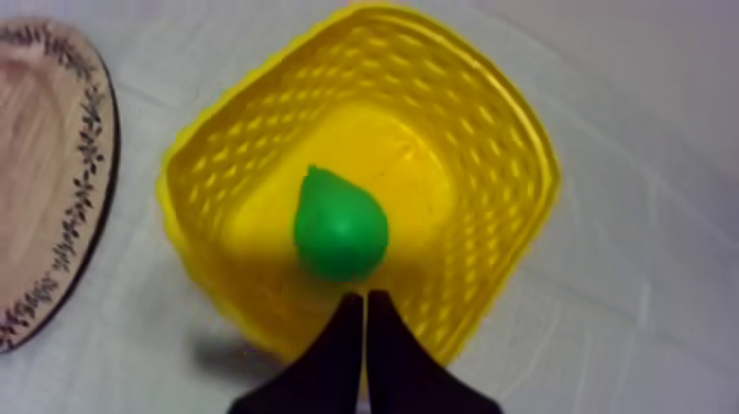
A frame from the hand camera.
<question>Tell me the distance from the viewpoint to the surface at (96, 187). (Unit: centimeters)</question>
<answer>25.5 centimeters.</answer>
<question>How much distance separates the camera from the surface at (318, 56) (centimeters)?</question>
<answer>26.0 centimeters.</answer>
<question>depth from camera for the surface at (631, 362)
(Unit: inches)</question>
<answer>13.8 inches.</answer>
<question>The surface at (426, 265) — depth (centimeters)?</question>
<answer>30.7 centimeters.</answer>
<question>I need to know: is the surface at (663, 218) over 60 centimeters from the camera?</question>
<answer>No.</answer>
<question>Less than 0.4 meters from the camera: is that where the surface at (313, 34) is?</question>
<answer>Yes.</answer>
